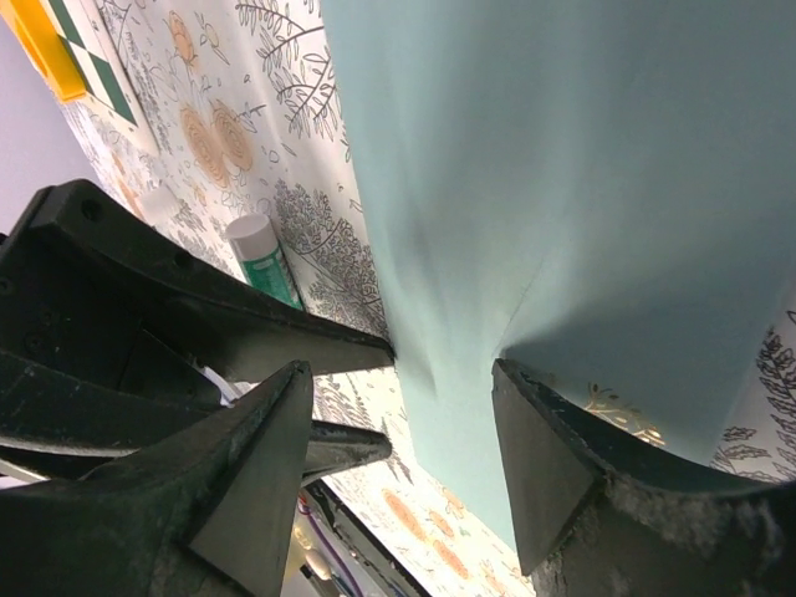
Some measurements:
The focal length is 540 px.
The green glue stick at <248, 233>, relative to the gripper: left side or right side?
left

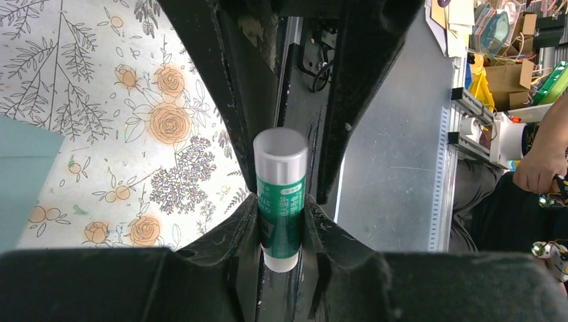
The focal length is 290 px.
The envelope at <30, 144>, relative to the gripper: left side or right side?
left

